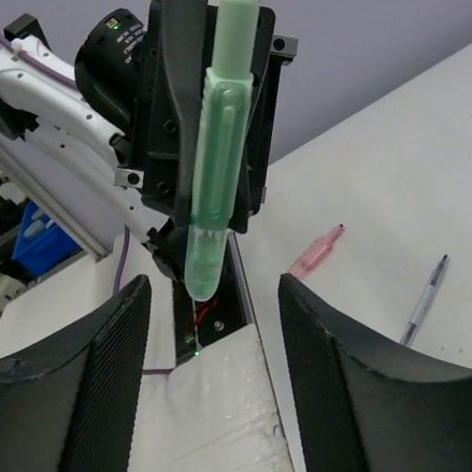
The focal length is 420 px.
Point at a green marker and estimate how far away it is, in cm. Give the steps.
Position in the image: (226, 106)
Endpoints: (200, 125), (245, 131)
Apparent span = √((245 - 200)² + (131 - 125)²) = 45 px
Real span ≈ 1.3 cm
Depth = focal length · real span / apparent span = 420 · 1.3 / 45 = 12.1 cm
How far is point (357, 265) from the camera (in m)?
0.523
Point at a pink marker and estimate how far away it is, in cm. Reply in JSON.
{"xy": [310, 259], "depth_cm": 56.1}
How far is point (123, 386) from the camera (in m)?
0.102
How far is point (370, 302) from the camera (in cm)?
47.5
